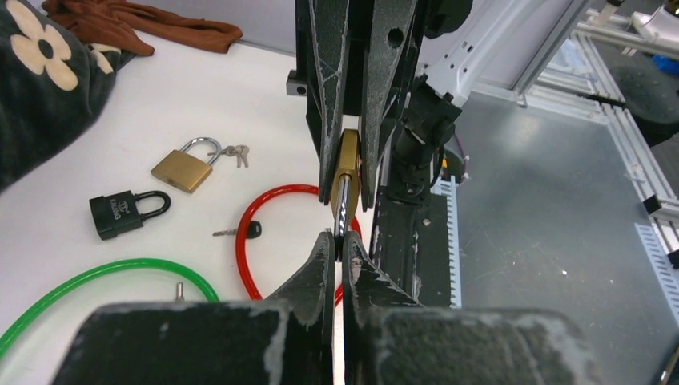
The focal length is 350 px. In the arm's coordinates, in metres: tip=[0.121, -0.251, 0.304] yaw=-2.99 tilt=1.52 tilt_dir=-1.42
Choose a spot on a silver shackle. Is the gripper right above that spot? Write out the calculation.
Silver shackle: pixel (341, 210)
Spot straight below the gripper: (340, 236)
Offset right in the image ~ -0.001 m
Offset up in the image ~ 0.007 m
Image right, in the arm's axes = (cos(yaw), sin(yaw)) = (cos(-2.99), sin(-2.99)) = (-0.989, -0.151)
Image up, in the arm's axes = (-sin(yaw), cos(yaw)) = (0.151, -0.989)
Move = offset right * image right + offset up * image up = -0.001 * (-0.989, -0.151) + 0.007 * (0.151, -0.989) = (0.002, -0.007) m
Target = tip + move = (0.121, -0.251) + (0.002, -0.007) = (0.123, -0.258) m
Distance to move = sqrt(0.002**2 + (-0.007)**2) = 0.007 m
Lined up (within 0.02 m)? 0.007 < 0.02, so yes
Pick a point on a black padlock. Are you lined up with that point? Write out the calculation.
Black padlock: pixel (119, 214)
Spot straight below the gripper: (340, 236)
Offset right in the image ~ -0.238 m
Offset up in the image ~ 0.162 m
Image right, in the arm's axes = (cos(yaw), sin(yaw)) = (cos(-2.99), sin(-2.99)) = (-0.989, -0.151)
Image up, in the arm's axes = (-sin(yaw), cos(yaw)) = (0.151, -0.989)
Move = offset right * image right + offset up * image up = -0.238 * (-0.989, -0.151) + 0.162 * (0.151, -0.989) = (0.260, -0.124) m
Target = tip + move = (0.121, -0.251) + (0.260, -0.124) = (0.381, -0.375) m
Distance to move = sqrt(0.260**2 + (-0.124)**2) = 0.288 m
Lined up (within 0.02 m)? 0.288 >= 0.02, so no
